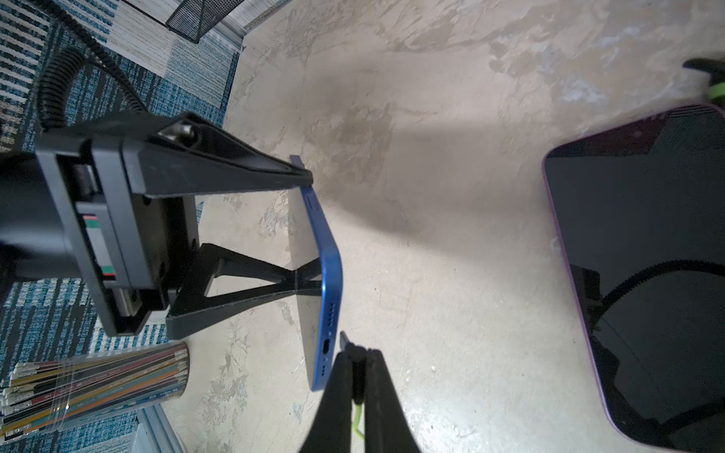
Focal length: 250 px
The z-distance from the camera to the blue-edged phone @ (329, 271) is 9.9 cm.
The segment joining the spot at (437, 395) and the blue-edged phone @ (329, 271) has a length of 14.9 cm.
A straight line from the spot at (448, 20) to the spot at (626, 271) would be 23.0 cm long.
The distance separating the spot at (437, 56) and the spot at (494, 183) is roughly 13.0 cm.
As far as I can tell, the spot at (626, 271) is 13.4 cm from the camera.
Looking at the spot at (494, 183) and the spot at (551, 341), what sits nearer the lens is the spot at (551, 341).
